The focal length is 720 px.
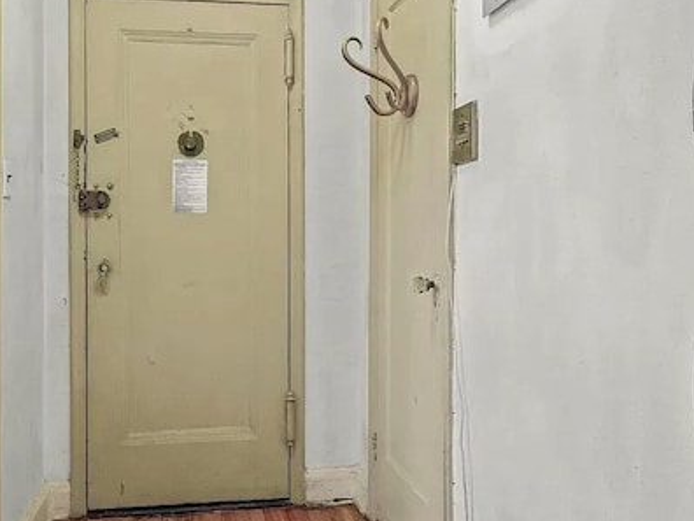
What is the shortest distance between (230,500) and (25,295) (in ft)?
3.48

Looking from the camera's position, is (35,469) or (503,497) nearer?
(503,497)

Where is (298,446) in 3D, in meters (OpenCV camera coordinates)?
(-0.18, 0.69, 2.65)

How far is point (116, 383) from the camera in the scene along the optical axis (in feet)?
8.18

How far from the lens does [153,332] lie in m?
2.53

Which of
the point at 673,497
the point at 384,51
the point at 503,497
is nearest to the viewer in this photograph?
the point at 673,497

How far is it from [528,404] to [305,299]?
1393 mm

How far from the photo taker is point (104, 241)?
98.1 inches

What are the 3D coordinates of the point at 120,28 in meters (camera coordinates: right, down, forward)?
(-0.81, -0.82, 2.52)

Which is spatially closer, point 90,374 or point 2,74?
point 2,74

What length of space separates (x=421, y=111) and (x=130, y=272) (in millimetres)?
1171

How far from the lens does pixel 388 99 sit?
2293 mm

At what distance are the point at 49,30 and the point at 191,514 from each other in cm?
179

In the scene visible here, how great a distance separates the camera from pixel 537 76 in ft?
4.53

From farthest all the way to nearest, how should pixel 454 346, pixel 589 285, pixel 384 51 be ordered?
1. pixel 384 51
2. pixel 454 346
3. pixel 589 285

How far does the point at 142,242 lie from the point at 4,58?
0.83 metres

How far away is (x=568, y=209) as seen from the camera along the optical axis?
128 centimetres

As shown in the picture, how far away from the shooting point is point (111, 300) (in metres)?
2.49

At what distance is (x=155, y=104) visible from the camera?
100 inches

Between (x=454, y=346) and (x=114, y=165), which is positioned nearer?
(x=454, y=346)

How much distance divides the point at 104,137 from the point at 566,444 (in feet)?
6.22

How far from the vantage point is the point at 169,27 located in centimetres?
256

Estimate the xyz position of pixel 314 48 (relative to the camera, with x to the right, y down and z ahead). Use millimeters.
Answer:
(-126, -785, 2711)
